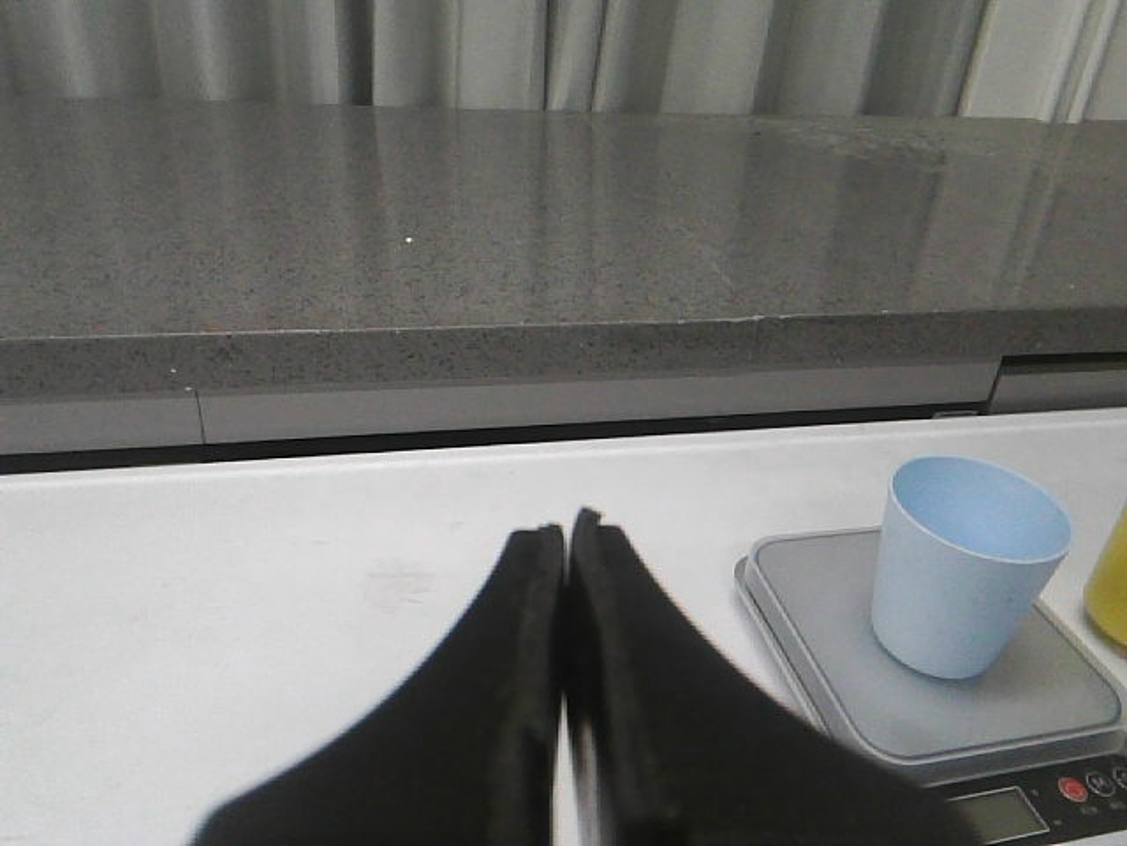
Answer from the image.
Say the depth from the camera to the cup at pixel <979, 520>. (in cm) about 40.1 cm
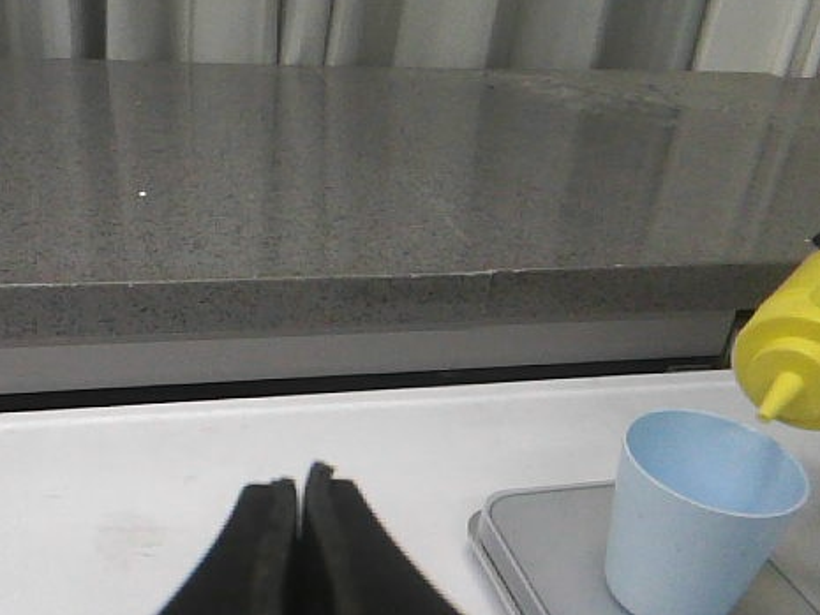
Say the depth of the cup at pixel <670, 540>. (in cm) about 36.6 cm
